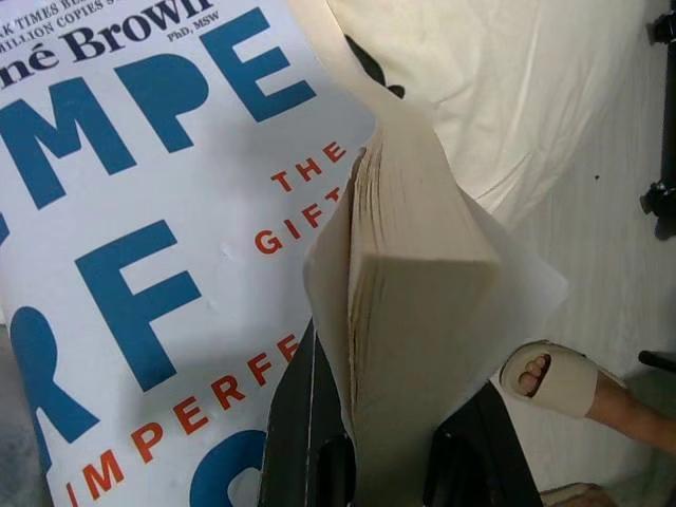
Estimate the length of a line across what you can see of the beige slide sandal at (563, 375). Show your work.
Physical size ~ 10.8 cm
Opposite edges: (551, 409), (573, 350)
Apparent size = sqrt((573 - 551)**2 + (409 - 350)**2) = 63 px
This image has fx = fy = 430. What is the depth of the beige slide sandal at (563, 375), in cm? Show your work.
Distance = focal length * physical size / apparent size = 430 * 10.8 / 63 = 73.7 cm
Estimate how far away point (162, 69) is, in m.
0.139
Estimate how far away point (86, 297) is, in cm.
11.4
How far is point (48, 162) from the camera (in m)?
0.125
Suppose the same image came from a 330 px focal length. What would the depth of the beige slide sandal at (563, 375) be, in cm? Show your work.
Distance = focal length * physical size / apparent size = 330 * 10.8 / 63 = 56.6 cm
